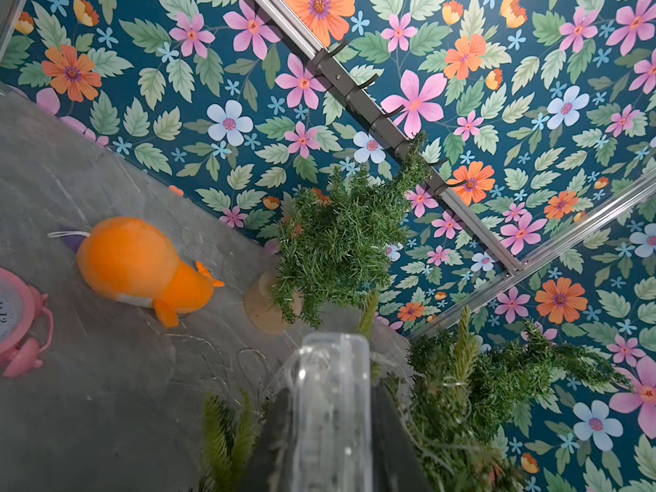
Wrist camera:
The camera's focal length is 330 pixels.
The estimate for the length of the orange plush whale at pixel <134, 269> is 6.7 in.
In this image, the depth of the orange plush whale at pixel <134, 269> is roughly 16.9 in.
